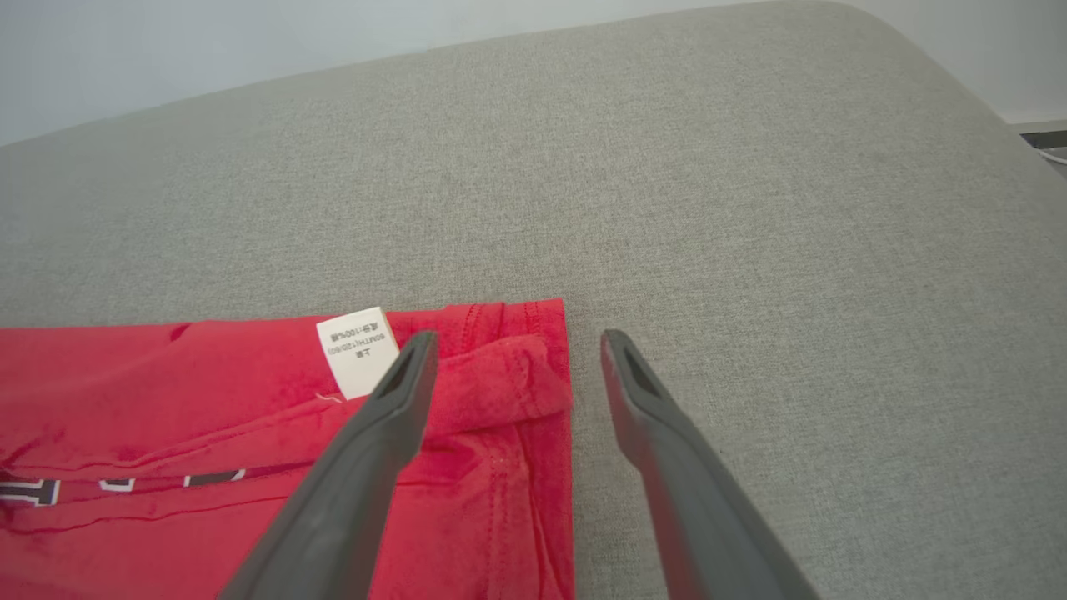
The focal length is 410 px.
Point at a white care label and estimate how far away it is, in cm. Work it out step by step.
Location: (357, 340)
Endpoints: (329, 364), (394, 339)
Size in the image = sqrt((394 - 329)^2 + (364 - 339)^2) = 70 px
Actual size ≈ 2.5 cm
Depth = focal length * actual size / size in the image = 410 * 2.5 / 70 = 14.6 cm
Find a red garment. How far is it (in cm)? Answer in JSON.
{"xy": [164, 405], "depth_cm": 17.4}
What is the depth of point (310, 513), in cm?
5.9
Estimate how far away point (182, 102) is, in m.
0.360
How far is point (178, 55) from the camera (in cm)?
48.4
